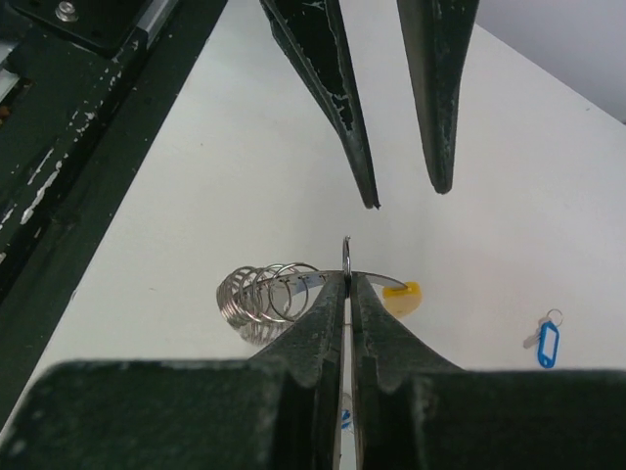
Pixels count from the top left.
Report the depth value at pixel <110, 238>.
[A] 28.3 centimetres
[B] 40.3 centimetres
[A] 28.3 centimetres

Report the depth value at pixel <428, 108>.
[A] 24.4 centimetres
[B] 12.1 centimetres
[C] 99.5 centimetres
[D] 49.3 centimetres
[B] 12.1 centimetres

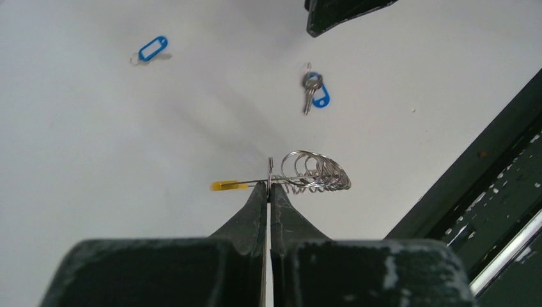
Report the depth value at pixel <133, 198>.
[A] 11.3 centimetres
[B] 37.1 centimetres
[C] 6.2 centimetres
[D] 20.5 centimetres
[B] 37.1 centimetres

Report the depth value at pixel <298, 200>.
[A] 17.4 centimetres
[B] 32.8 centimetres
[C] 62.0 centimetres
[B] 32.8 centimetres

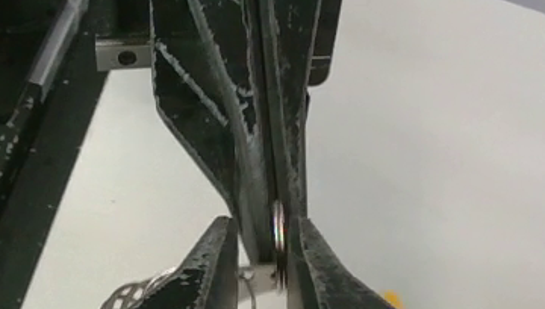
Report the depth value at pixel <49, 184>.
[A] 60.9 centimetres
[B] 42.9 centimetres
[B] 42.9 centimetres

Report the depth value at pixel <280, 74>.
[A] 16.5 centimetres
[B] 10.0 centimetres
[A] 16.5 centimetres

